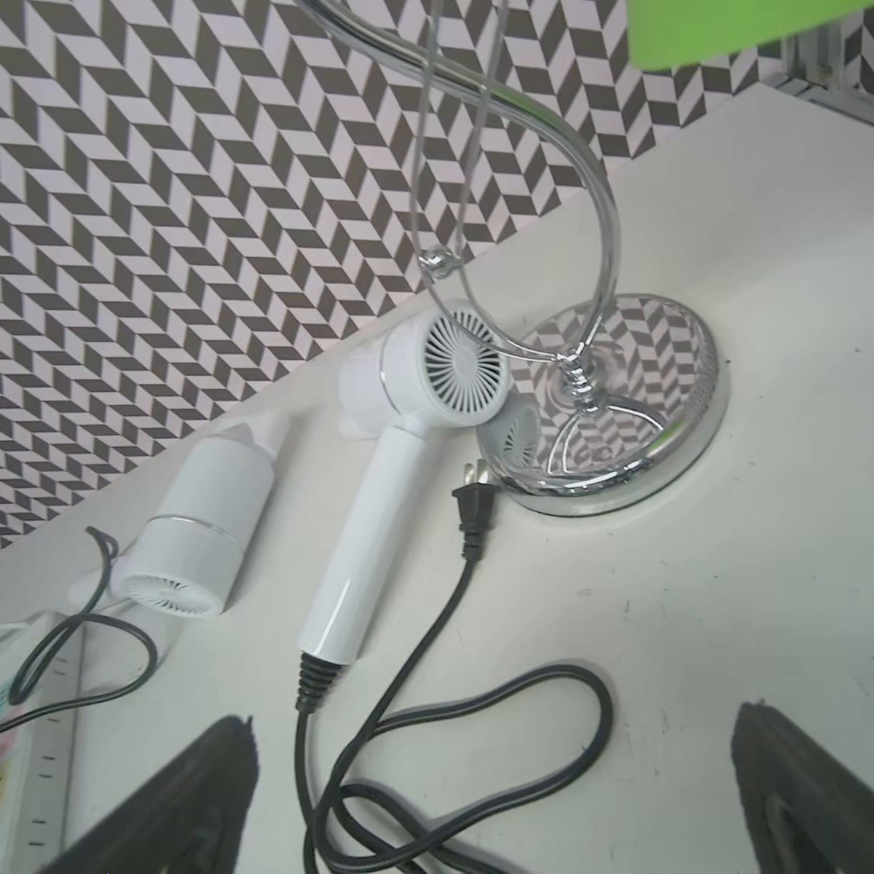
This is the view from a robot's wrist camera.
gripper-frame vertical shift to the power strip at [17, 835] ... down: 21.8cm
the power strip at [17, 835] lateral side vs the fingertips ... left
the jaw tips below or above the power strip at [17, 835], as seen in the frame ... above
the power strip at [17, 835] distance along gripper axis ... 9.3cm
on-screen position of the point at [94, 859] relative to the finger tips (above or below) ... below
